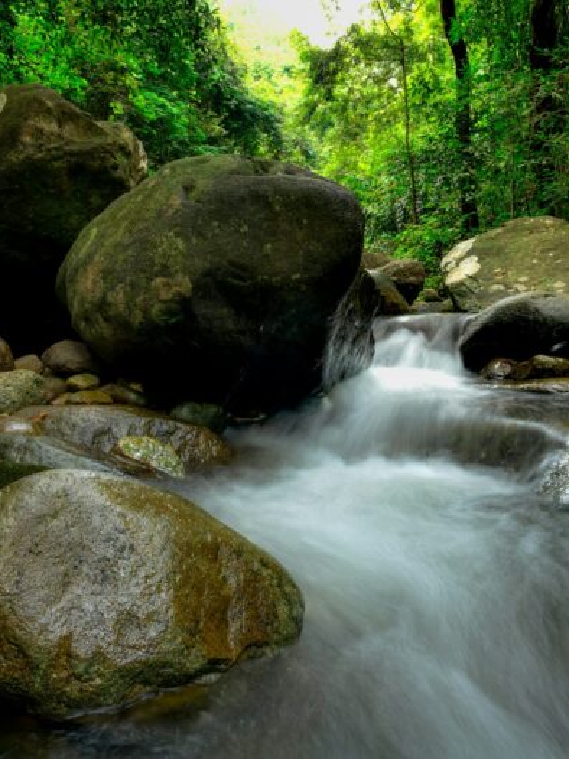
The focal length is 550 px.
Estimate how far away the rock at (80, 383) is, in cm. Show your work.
Endpoints: (66, 383), (100, 380)
Actual span ≈ 30.1 cm
Span in pixels = √((100 - 66)² + (383 - 380)²) = 34 px
Depth = focal length · actual span / span in pixels = 550 · 30.1 / 34 = 486.9 cm
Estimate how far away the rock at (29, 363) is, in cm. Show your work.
Endpoints: (14, 360), (45, 365)
Actual span ≈ 28.6 cm
Span in pixels = √((45 - 14)² + (365 - 360)²) = 31 px
Depth = focal length · actual span / span in pixels = 550 · 28.6 / 31 = 507.4 cm
